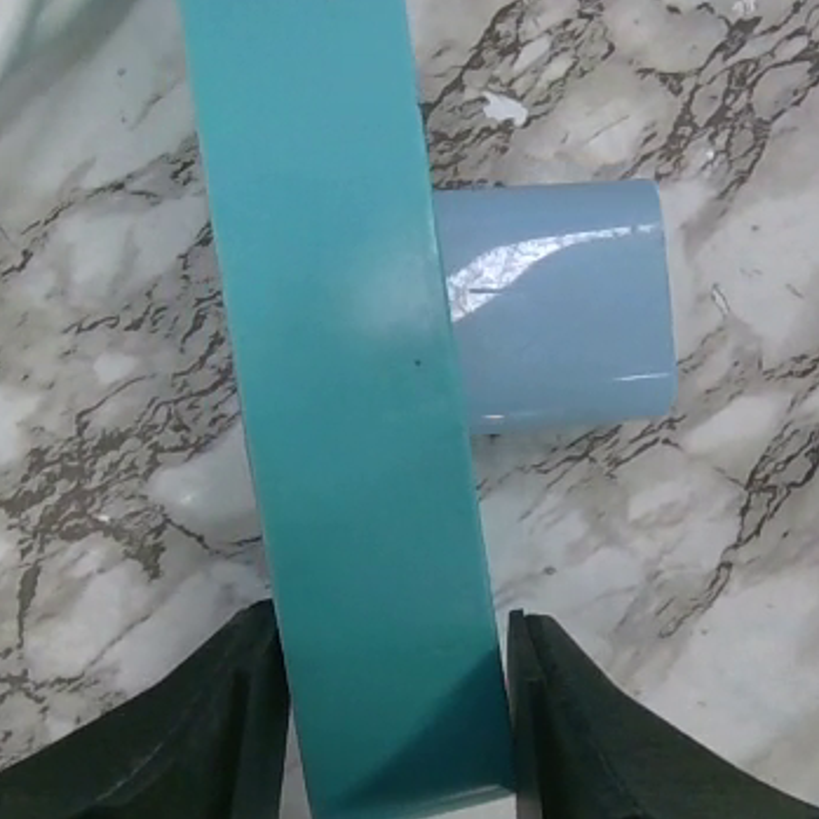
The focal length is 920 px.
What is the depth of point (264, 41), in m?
0.118
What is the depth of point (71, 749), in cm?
8.8
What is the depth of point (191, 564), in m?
0.173
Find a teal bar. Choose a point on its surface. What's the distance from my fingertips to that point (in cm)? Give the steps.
Where the fingertips would meet: pixel (400, 637), depth ≈ 14.9 cm
Teal bar: pixel (296, 29), depth ≈ 11.9 cm
Forward = object depth - fingertip depth = 11.9 - 14.9 = -3.0 cm
Right of the fingertips ≈ -1.2 cm
Down from the fingertips ≈ -8.3 cm
Distance = √(forward² + right² + down²) = √((-3.0)² + (-1.2)² + (-8.3)²) = 8.9 cm
